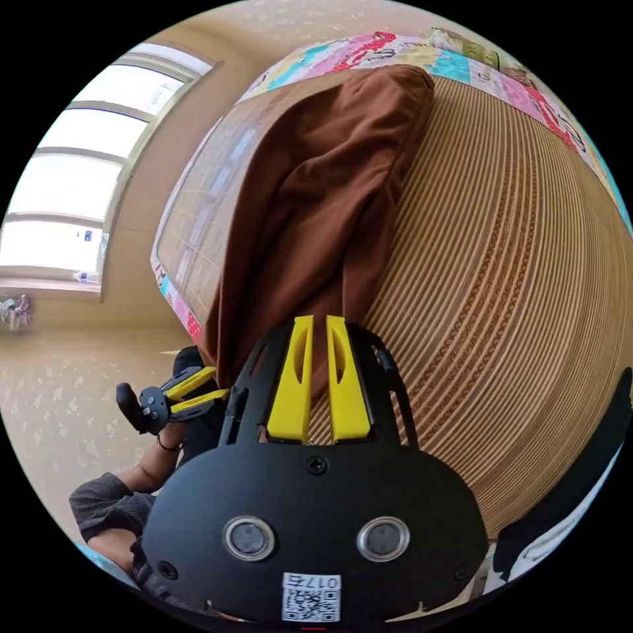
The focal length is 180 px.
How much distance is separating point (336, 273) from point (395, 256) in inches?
2.98

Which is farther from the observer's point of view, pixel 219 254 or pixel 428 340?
pixel 219 254

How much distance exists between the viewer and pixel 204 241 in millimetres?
414

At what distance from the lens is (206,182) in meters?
0.45

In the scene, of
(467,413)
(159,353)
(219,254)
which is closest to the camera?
(467,413)

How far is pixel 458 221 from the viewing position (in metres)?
0.16

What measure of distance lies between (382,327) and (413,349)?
4.5 centimetres

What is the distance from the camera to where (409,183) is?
0.18 meters

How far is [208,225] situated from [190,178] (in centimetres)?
45.0

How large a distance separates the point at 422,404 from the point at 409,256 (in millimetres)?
176

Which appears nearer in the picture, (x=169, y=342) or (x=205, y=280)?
(x=205, y=280)

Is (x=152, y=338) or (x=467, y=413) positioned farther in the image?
(x=152, y=338)

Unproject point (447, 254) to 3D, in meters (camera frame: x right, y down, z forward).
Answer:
(0.156, -0.080, 0.170)

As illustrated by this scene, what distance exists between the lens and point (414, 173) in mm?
177

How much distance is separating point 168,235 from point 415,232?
879mm

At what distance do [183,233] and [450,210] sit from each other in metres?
0.72

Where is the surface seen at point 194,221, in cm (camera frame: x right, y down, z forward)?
(-37.7, -32.3, 46.0)

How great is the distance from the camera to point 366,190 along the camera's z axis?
0.564 feet

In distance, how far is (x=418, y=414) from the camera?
7.10 inches

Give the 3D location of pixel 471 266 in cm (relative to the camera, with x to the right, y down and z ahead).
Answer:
(18.0, -6.5, 15.6)

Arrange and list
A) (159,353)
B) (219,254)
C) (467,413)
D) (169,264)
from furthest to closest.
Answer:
(159,353), (169,264), (219,254), (467,413)

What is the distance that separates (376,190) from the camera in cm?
16.9

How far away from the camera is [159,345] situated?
1.23 metres
